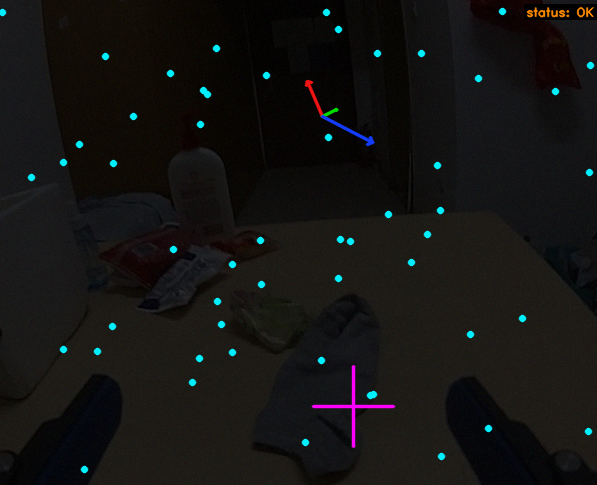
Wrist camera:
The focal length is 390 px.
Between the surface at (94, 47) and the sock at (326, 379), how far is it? It comes to 1.87 m.
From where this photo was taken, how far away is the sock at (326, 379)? Depth: 0.29 m.
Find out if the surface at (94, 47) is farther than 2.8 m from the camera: nope
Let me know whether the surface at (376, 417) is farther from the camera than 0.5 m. nope
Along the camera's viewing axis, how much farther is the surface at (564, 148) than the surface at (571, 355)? I'd say 1.19 m.
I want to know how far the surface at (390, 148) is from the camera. 3.02 m or so.
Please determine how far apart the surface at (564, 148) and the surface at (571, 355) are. It comes to 1.63 m.
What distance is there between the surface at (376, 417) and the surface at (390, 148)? About 2.98 m, straight-line.
